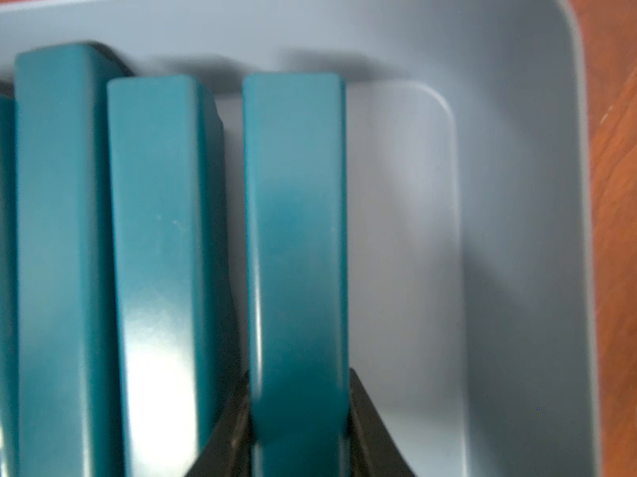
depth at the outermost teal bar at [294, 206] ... 7.0 centimeters
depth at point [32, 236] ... 7.4 centimeters
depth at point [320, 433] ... 7.1 centimeters
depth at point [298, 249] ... 7.0 centimeters
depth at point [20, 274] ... 7.4 centimeters
